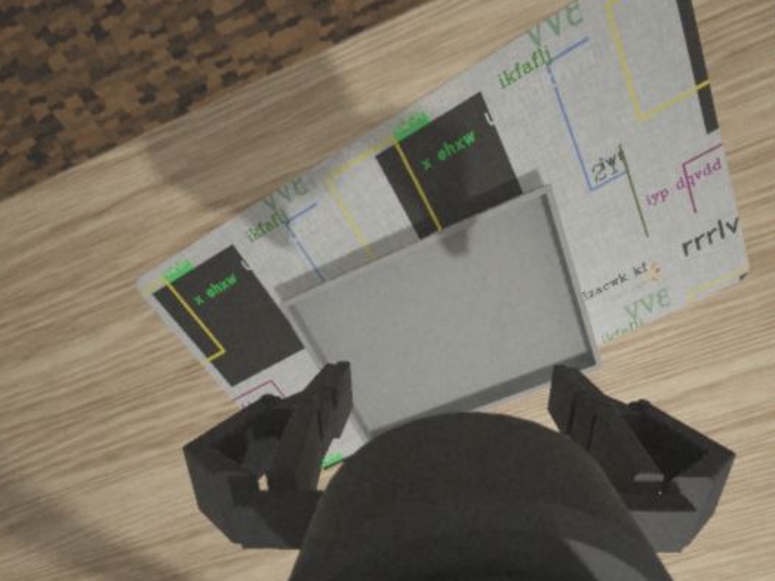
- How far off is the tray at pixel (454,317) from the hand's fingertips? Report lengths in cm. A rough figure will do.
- Distance is 10 centimetres.
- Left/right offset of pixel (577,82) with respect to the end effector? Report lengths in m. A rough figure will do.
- About 0.08 metres right.
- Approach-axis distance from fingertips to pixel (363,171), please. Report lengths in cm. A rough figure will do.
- 10 centimetres ahead.
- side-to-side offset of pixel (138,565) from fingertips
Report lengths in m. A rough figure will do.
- Around 0.32 metres left.
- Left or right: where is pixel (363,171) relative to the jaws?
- From what I can see, left.
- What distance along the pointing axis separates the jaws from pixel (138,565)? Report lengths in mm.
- 107 millimetres in the pointing direction.
